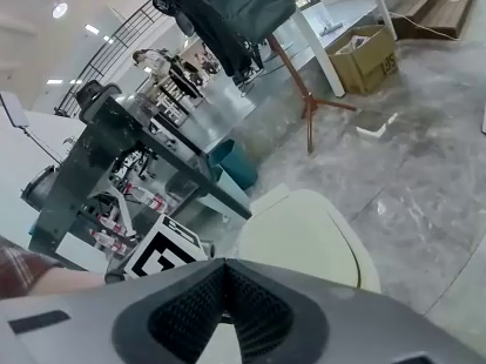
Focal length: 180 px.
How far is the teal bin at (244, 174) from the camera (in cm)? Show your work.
Physical span ≈ 34.1 cm
Opposite edges: (216, 147), (252, 184)
Span in the image = √((252 - 216)² + (184 - 147)²) = 52 px
Distance from the camera = focal length · physical span / span in the image = 180 · 34.1 / 52 = 118.0 cm
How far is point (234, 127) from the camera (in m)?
1.16
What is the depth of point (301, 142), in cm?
109.1
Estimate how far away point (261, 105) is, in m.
1.12
